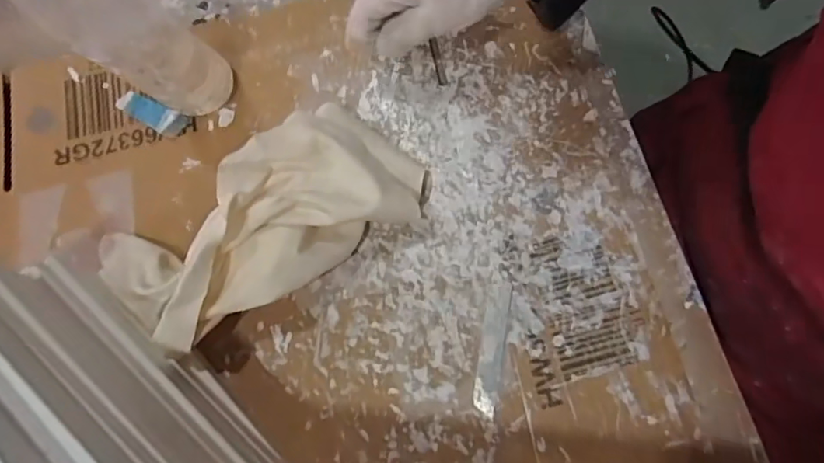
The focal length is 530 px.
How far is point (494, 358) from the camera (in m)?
0.394
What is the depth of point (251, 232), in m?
0.350
